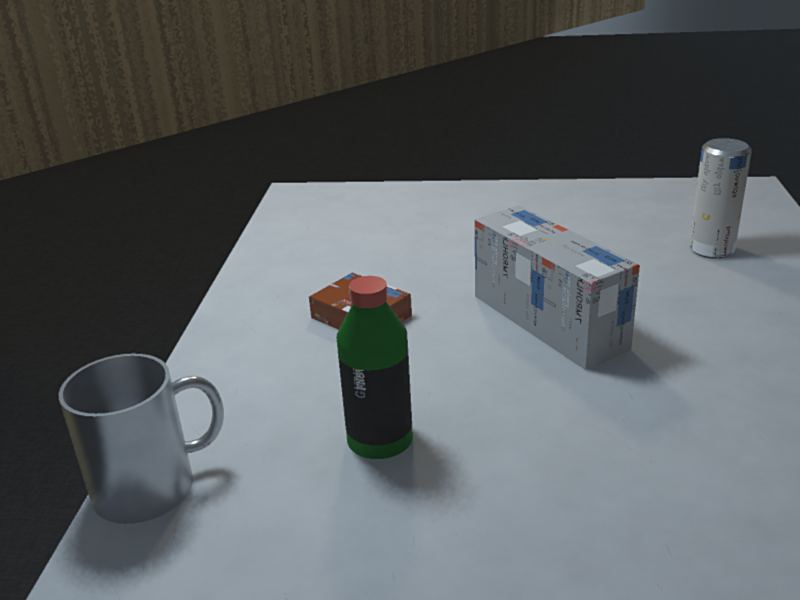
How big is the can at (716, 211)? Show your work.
Actual size ≈ 13.8 cm
Edge pixels: (709, 257), (728, 139)
Size in the image = √((728 - 709)² + (257 - 139)²) = 120 px
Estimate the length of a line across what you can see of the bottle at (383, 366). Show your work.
Actual size ≈ 5.7 cm
Edge pixels: (339, 369), (408, 365)
Size in the image = √((408 - 339)² + (369 - 365)²) = 69 px
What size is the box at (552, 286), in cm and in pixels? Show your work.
Actual size ≈ 19.2 cm
Edge pixels: (475, 248), (633, 327)
Size in the image = √((633 - 475)² + (327 - 248)²) = 177 px
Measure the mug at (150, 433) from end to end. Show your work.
Actual size ≈ 12.9 cm
Edge pixels: (126, 354), (173, 507)
Size in the image = √((173 - 126)² + (507 - 354)²) = 160 px
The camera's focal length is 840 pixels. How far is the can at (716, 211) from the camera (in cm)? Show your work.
Depth = focal length · actual size / size in the image = 840 · 13.8 / 120 = 96.6 cm
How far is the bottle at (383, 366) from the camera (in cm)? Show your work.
Depth = focal length · actual size / size in the image = 840 · 5.7 / 69 = 69.4 cm
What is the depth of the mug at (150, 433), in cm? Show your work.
Depth = focal length · actual size / size in the image = 840 · 12.9 / 160 = 67.7 cm
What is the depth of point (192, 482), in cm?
70.7
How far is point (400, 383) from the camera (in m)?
0.695
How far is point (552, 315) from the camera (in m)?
0.840
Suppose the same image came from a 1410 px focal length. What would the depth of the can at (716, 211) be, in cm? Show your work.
Depth = focal length · actual size / size in the image = 1410 · 13.8 / 120 = 162.2 cm
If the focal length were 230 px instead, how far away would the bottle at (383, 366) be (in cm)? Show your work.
Depth = focal length · actual size / size in the image = 230 · 5.7 / 69 = 19.0 cm
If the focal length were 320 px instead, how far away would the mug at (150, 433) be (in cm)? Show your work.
Depth = focal length · actual size / size in the image = 320 · 12.9 / 160 = 25.8 cm
